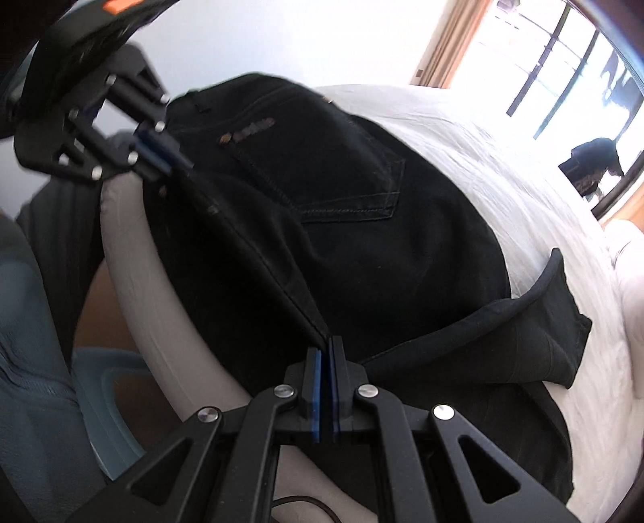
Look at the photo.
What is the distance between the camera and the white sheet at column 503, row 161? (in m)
Estimated at 0.38 m.
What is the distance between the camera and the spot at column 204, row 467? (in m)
Estimated at 0.05 m.
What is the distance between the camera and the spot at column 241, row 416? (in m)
Estimated at 0.07 m.
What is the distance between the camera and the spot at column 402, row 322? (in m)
Estimated at 0.17 m.
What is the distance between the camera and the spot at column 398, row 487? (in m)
Estimated at 0.04 m.
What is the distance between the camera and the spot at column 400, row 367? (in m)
Estimated at 0.14 m.
